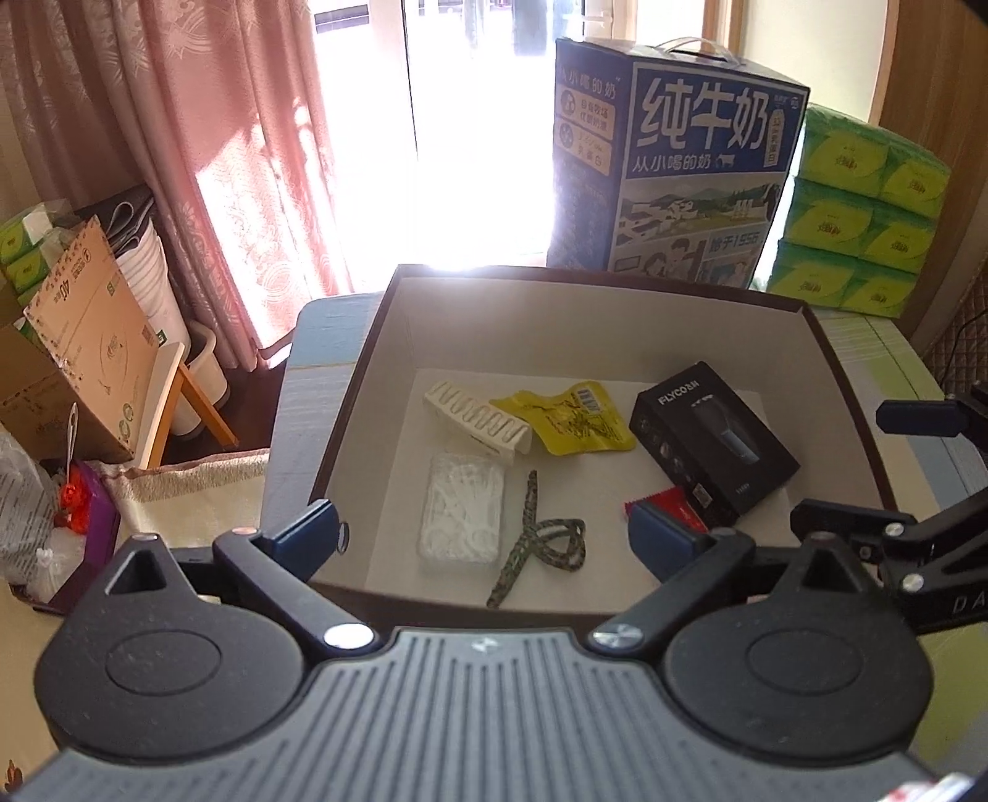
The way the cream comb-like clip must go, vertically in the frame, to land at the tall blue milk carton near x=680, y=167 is up.
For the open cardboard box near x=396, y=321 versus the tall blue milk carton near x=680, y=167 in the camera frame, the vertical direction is down.
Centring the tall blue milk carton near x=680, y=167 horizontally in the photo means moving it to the left.
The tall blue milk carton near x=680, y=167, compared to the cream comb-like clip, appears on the right side in the image.
